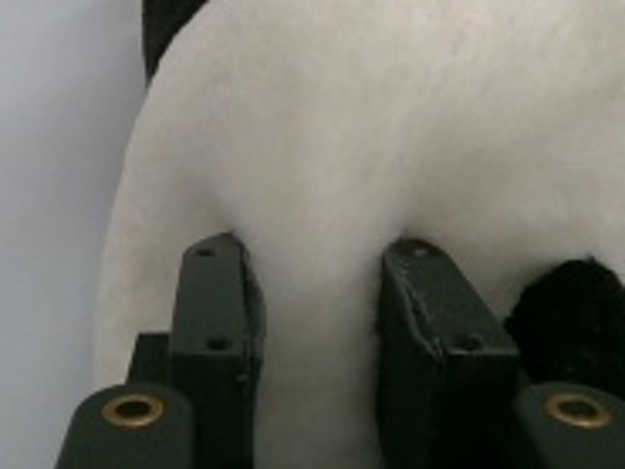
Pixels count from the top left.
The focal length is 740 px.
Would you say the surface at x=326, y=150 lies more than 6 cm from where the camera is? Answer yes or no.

Yes.

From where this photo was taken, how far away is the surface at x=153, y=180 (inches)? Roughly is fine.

5

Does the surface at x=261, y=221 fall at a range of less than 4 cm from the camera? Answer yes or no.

No.

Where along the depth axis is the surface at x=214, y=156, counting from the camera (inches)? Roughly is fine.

4

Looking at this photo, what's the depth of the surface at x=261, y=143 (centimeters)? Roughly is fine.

11

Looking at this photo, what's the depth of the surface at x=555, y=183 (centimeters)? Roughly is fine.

12

